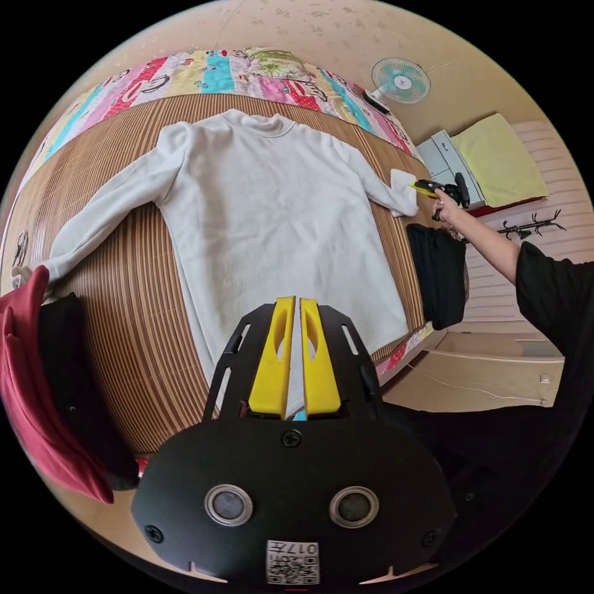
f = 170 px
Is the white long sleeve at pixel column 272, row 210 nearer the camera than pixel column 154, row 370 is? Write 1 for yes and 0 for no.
0

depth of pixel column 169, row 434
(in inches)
Depth: 8.2 in.

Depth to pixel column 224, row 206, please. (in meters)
The depth is 0.270 m.

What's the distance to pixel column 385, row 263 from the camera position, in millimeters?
Around 394 mm.

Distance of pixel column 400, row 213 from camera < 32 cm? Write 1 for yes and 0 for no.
0

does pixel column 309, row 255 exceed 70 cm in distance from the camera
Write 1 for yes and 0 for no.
0

